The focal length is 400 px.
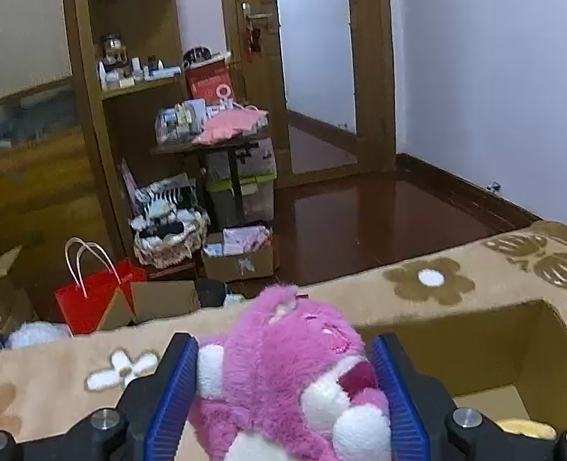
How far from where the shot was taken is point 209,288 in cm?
113.4

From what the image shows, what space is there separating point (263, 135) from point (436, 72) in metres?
1.112

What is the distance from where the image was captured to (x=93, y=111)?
3.752 ft

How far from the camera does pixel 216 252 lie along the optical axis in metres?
1.328

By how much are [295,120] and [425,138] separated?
73.1 centimetres

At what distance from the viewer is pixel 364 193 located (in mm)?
2104

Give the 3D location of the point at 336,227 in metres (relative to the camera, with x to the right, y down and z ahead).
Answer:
(0.236, -0.012, 1.767)

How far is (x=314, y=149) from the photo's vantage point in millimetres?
2199

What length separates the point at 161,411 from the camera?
3.14 inches

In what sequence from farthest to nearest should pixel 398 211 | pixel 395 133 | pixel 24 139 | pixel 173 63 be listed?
pixel 395 133 > pixel 398 211 > pixel 173 63 > pixel 24 139

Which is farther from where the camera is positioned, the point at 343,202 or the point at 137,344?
the point at 343,202

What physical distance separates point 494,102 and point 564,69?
0.421 m

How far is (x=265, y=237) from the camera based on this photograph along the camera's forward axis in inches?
53.87

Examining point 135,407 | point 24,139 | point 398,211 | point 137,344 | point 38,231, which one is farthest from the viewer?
point 398,211

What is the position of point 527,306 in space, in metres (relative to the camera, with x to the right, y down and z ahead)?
(0.198, 0.060, 0.273)

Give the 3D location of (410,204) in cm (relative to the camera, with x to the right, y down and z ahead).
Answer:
(64.1, -13.1, 191.8)

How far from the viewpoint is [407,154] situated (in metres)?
2.255

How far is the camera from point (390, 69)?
206.1 centimetres

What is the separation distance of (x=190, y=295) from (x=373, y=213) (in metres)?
1.191

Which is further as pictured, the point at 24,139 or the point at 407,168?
the point at 407,168

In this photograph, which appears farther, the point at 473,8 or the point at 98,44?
the point at 473,8

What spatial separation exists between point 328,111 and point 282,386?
2161 millimetres

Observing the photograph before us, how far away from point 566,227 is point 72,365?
0.853 metres
